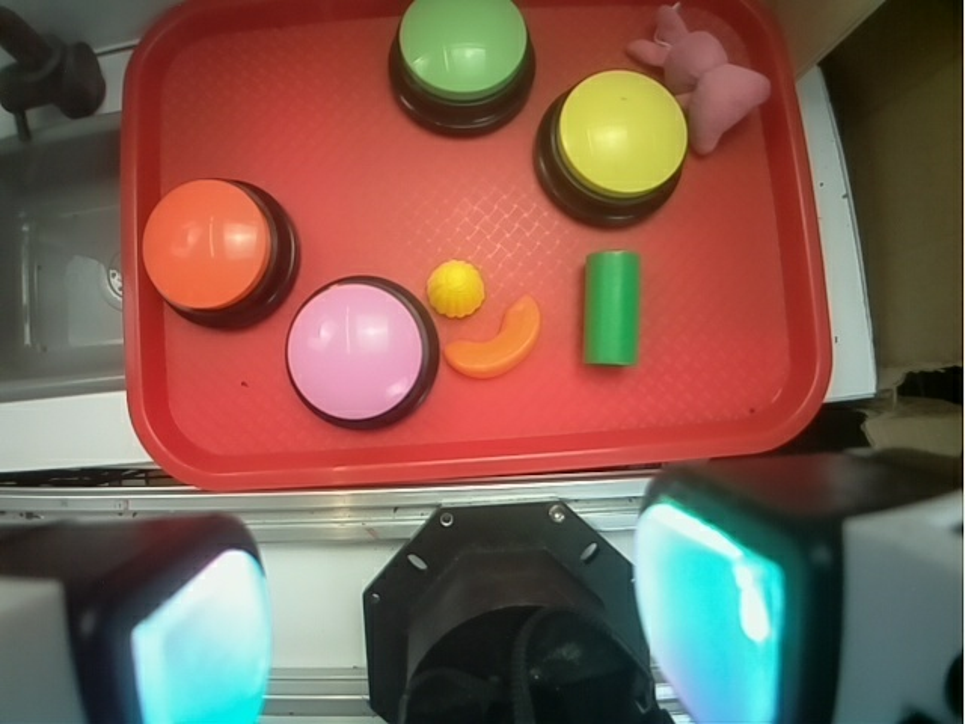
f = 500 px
is the corn cob too wide for a gripper opening of 20 millimetres? Yes
To move the corn cob at (x=457, y=290) onto the spot where the pink button at (x=361, y=350) is, which way and how far in camera left/right, up/down and forward/back? 49 millimetres left; 34 millimetres down; 18 millimetres back
